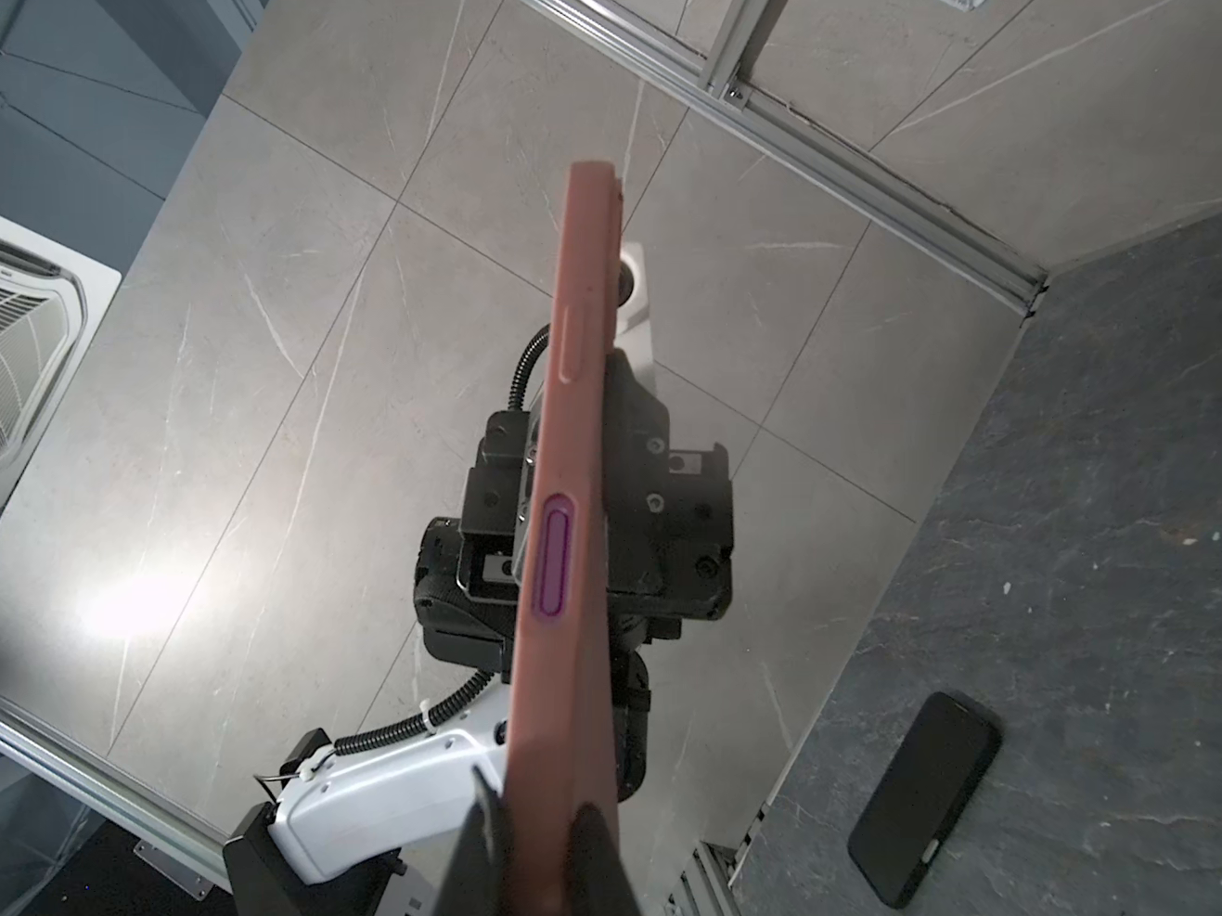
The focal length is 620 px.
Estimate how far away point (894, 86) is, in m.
0.608
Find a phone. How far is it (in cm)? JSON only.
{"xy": [947, 750], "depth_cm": 47.4}
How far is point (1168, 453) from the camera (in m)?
0.440
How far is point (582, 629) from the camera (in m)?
0.098
